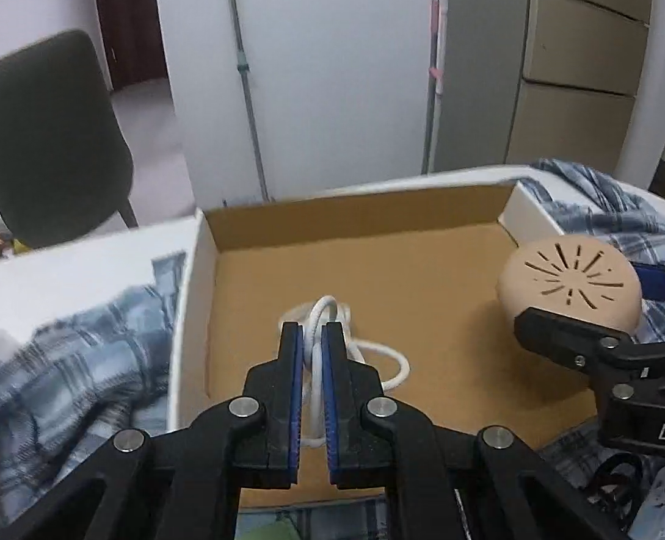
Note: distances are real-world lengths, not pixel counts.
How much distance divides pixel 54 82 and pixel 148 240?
2.055 feet

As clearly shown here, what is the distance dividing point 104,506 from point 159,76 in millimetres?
4036

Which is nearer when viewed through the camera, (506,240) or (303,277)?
(303,277)

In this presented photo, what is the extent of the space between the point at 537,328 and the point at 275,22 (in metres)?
1.184

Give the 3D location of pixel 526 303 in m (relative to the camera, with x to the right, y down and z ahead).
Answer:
(0.089, 0.017, 0.157)

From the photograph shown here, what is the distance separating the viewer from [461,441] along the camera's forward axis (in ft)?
0.236

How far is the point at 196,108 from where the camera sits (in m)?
1.121

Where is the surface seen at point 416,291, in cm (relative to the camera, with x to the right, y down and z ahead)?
(5.5, 1.5, 24.4)

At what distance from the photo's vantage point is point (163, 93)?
9.798 feet

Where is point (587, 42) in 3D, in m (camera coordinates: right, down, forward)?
(0.690, -0.573, 0.682)

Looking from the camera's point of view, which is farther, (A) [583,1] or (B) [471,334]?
(A) [583,1]

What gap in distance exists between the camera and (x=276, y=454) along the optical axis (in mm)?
70

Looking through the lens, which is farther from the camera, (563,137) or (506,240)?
(563,137)

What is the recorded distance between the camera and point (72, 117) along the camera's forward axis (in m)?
0.650

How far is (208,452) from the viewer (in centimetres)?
6.3

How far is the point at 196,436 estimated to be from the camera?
0.067 metres

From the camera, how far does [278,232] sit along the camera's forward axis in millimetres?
260

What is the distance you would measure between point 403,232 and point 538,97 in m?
0.818

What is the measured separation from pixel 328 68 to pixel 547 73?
0.705 meters

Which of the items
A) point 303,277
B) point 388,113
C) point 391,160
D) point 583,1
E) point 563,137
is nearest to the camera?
point 303,277

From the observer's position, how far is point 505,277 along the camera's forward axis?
0.175m

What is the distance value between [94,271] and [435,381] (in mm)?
270

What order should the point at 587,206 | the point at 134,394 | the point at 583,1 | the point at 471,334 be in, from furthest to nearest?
1. the point at 583,1
2. the point at 587,206
3. the point at 471,334
4. the point at 134,394
